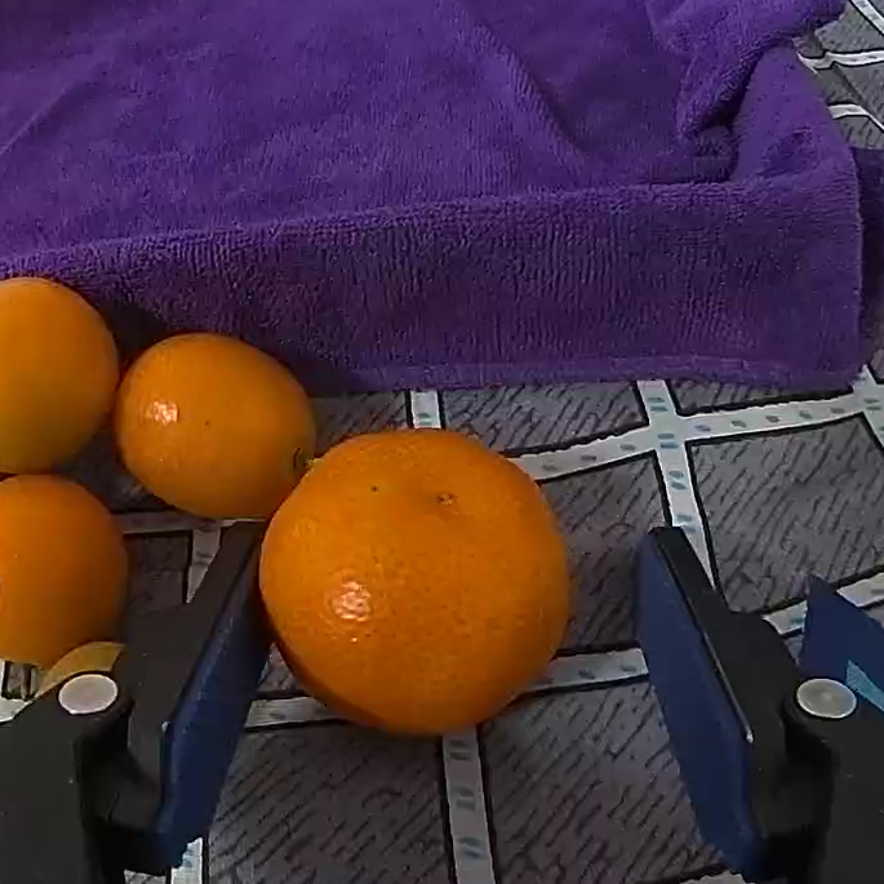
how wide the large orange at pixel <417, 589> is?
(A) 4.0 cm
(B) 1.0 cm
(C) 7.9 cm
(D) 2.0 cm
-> (A)
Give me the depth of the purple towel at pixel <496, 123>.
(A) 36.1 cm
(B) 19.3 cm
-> (B)
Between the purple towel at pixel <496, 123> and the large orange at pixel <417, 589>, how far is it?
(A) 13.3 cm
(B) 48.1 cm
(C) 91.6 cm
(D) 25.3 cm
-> (A)
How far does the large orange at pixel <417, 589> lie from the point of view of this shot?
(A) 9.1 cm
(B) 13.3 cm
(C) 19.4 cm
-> (A)
